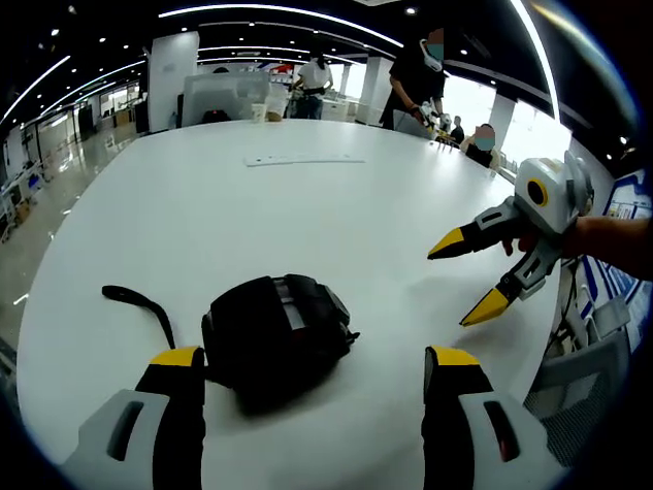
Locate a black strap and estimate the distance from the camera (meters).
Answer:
(141, 301), 0.148 meters

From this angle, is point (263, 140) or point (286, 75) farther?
point (286, 75)

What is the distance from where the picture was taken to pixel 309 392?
138 mm

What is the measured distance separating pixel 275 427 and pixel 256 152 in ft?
1.78

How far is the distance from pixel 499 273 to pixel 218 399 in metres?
0.43

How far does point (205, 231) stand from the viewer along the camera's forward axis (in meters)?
0.25

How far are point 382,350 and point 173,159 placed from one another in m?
0.59

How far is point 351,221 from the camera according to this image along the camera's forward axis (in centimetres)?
31.9

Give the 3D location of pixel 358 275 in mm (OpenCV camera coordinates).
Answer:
(36, 34, 239)

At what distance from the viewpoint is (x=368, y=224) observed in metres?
0.32

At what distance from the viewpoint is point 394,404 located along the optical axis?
0.14 metres

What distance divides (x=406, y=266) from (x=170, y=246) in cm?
30.0

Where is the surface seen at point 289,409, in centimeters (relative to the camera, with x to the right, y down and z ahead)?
(-2.7, 12.0, 12.5)

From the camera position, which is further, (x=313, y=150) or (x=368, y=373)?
(x=313, y=150)

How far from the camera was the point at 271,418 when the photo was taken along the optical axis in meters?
0.12

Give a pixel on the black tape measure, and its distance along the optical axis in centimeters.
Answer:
[276,328], 9.0 centimeters

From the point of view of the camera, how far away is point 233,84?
2.515 feet

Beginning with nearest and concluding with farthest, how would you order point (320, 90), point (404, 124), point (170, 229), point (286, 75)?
point (170, 229), point (404, 124), point (320, 90), point (286, 75)

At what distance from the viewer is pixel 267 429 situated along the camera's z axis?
0.359 feet
